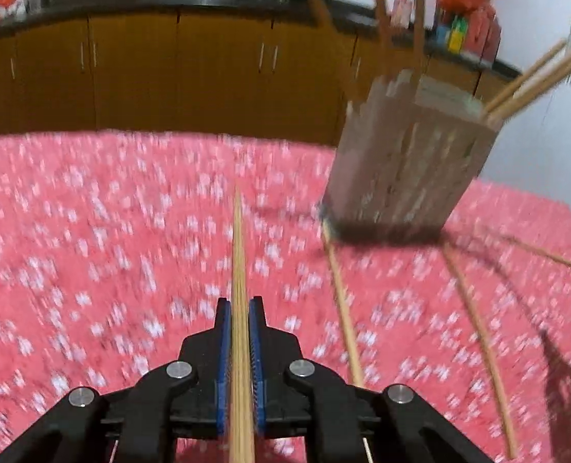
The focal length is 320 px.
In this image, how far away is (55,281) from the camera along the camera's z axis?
184 millimetres

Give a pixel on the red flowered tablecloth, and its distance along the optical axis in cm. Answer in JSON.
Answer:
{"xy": [36, 280], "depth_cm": 17.9}

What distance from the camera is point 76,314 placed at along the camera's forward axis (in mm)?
172

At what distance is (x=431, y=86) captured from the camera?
0.811 ft

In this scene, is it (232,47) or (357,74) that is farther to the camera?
(357,74)

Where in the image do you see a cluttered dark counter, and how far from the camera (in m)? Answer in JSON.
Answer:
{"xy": [190, 0], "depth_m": 0.950}

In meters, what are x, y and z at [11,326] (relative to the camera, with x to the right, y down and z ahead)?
(-0.181, 0.067, 0.147)

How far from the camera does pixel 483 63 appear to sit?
1523 millimetres

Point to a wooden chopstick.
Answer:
(240, 254)

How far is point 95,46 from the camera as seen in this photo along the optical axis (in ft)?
3.12

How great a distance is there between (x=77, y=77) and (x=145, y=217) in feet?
4.07

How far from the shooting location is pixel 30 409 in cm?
11.6

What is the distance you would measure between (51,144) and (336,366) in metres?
0.39

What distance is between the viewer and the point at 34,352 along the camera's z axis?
0.466 feet

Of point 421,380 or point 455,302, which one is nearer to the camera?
point 421,380

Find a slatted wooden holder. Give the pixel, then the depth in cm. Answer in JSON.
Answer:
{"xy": [411, 167], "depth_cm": 23.5}

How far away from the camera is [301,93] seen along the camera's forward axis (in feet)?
4.32

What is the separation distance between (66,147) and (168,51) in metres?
1.00

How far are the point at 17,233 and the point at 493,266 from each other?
0.48 m

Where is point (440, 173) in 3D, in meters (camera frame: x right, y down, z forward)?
(0.133, -0.048, 0.245)

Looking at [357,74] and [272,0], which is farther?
[357,74]
